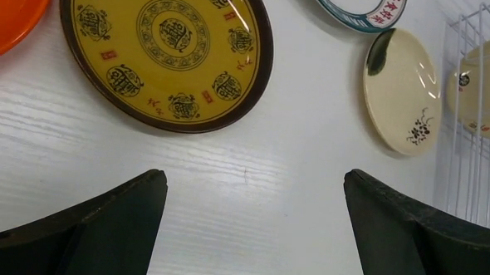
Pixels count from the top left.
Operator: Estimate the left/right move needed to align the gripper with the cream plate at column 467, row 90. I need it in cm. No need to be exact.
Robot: 28 cm right
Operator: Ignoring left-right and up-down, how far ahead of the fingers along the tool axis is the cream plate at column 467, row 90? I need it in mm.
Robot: 249 mm
